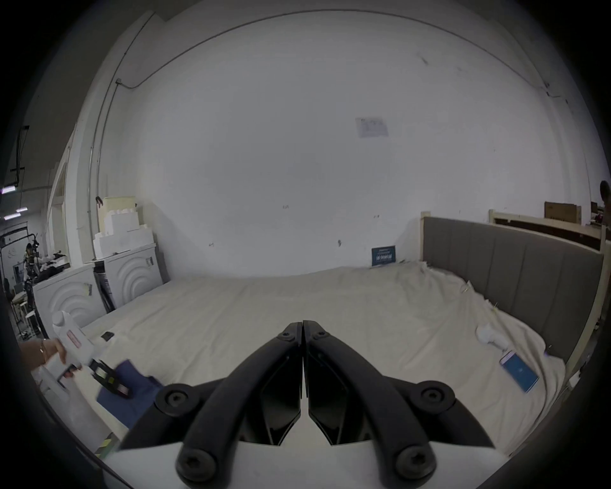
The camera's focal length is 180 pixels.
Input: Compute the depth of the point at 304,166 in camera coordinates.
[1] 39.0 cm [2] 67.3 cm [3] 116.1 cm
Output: [3] 116.1 cm
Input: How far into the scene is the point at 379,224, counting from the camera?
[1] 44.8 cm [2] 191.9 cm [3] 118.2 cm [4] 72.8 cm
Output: [3] 118.2 cm
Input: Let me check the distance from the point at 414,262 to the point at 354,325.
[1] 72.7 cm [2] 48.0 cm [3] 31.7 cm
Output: [1] 72.7 cm
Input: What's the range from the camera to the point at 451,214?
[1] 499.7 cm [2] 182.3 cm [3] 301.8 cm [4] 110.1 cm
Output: [4] 110.1 cm
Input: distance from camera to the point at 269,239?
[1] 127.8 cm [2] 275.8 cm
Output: [1] 127.8 cm
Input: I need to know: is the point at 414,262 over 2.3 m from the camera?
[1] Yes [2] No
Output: [2] No
